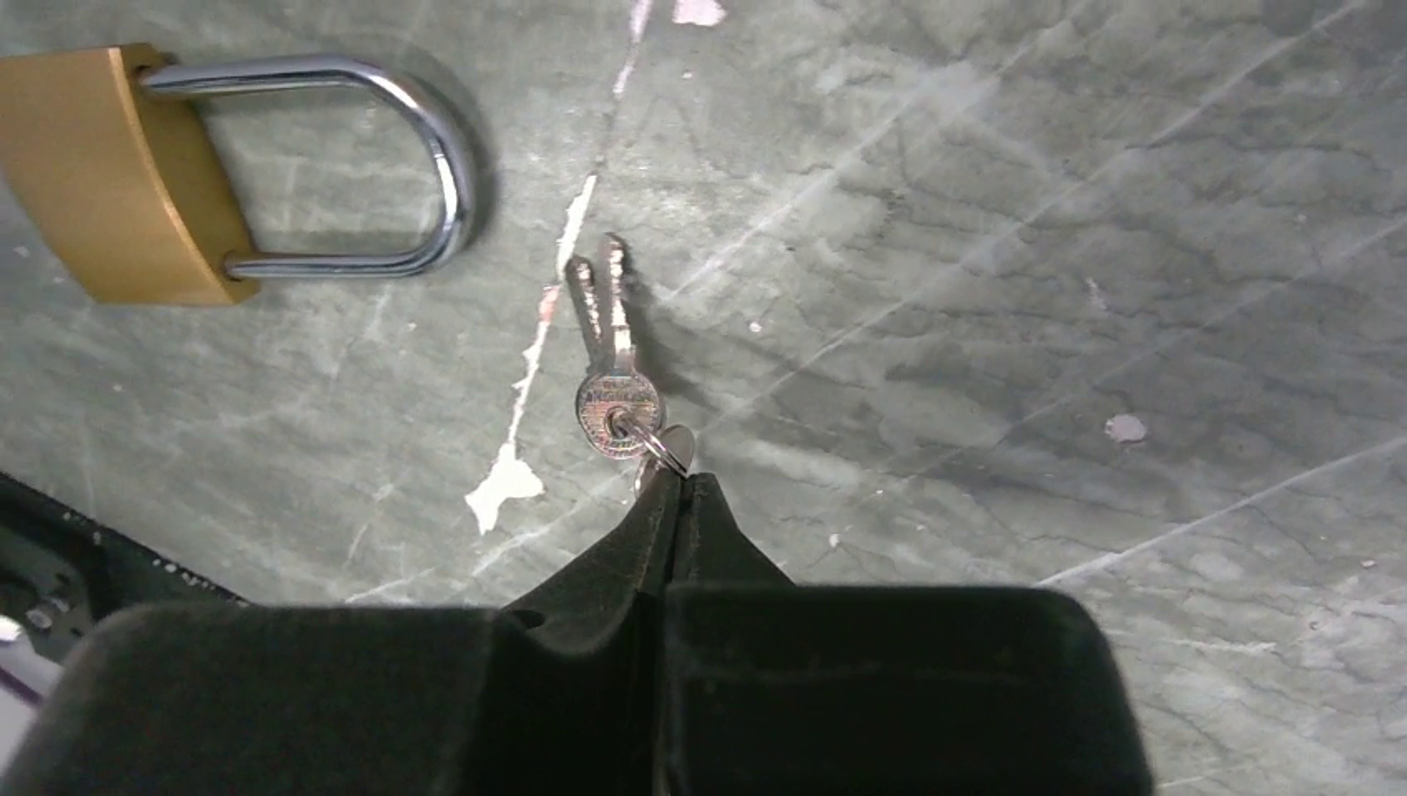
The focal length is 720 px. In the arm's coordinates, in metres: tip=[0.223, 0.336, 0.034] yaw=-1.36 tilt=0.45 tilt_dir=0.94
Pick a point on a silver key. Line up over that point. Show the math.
Silver key: at (618, 397)
Spot straight below the gripper: (721, 428)
Offset right in the image ≈ -0.017 m
Offset up in the image ≈ 0.014 m
Image right, in the arm's axes = (cos(yaw), sin(yaw)) = (cos(-1.36), sin(-1.36)) = (0.209, -0.978)
Image up, in the arm's axes = (-sin(yaw), cos(yaw)) = (0.978, 0.209)
Move = offset right * image right + offset up * image up = -0.017 * (0.209, -0.978) + 0.014 * (0.978, 0.209) = (0.010, 0.020) m
Goal = tip + move = (0.223, 0.336) + (0.010, 0.020) = (0.233, 0.356) m
Length of the move = sqrt(0.010^2 + 0.020^2) = 0.022 m
Already lined up (within 0.02 m)? 0.022 >= 0.02, so no
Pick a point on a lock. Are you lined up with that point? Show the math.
Lock: at (115, 173)
Spot straight below the gripper: (721, 428)
Offset right in the image ≈ -0.130 m
Offset up in the image ≈ 0.055 m
Image right, in the arm's axes = (cos(yaw), sin(yaw)) = (cos(-1.36), sin(-1.36)) = (0.209, -0.978)
Image up, in the arm's axes = (-sin(yaw), cos(yaw)) = (0.978, 0.209)
Move = offset right * image right + offset up * image up = -0.130 * (0.209, -0.978) + 0.055 * (0.978, 0.209) = (0.027, 0.139) m
Goal = tip + move = (0.223, 0.336) + (0.027, 0.139) = (0.250, 0.475) m
Length of the move = sqrt(0.027^2 + 0.139^2) = 0.142 m
Lined up (within 0.02 m)? 0.142 >= 0.02, so no
